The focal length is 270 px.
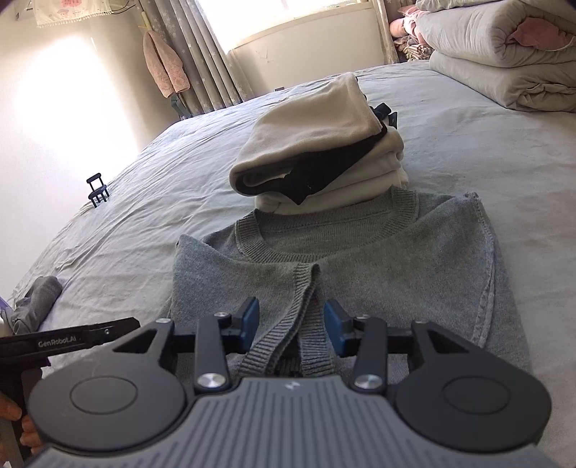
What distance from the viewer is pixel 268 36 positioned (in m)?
1.800

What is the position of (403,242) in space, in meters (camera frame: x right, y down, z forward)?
(0.097, 0.003, 0.215)

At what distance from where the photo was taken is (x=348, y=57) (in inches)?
70.71

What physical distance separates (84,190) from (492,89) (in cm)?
212.4

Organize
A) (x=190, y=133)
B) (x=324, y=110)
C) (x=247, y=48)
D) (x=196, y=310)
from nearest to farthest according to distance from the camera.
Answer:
(x=196, y=310) < (x=324, y=110) < (x=190, y=133) < (x=247, y=48)

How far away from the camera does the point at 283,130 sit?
30.7 centimetres

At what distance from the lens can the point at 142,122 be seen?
6.253ft

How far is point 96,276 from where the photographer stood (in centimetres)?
37.9

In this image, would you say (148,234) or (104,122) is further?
(104,122)

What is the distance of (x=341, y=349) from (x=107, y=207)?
896 millimetres

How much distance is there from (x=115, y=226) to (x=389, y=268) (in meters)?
0.577

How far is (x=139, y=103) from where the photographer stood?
1846 millimetres

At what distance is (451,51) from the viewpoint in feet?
1.635

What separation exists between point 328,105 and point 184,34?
2362 mm

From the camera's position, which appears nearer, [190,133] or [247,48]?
[190,133]

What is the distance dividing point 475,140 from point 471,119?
0.322ft

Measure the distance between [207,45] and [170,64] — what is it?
36.2 centimetres

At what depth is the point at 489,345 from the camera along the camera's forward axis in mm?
118

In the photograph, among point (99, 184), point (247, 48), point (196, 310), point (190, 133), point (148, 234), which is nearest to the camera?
point (196, 310)

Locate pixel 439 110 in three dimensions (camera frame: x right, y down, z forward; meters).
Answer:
(0.289, -0.249, 0.419)

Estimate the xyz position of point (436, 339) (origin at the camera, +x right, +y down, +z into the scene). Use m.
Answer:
(0.048, 0.033, 0.075)

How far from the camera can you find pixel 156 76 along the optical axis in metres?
1.800

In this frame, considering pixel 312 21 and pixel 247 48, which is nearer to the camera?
pixel 312 21
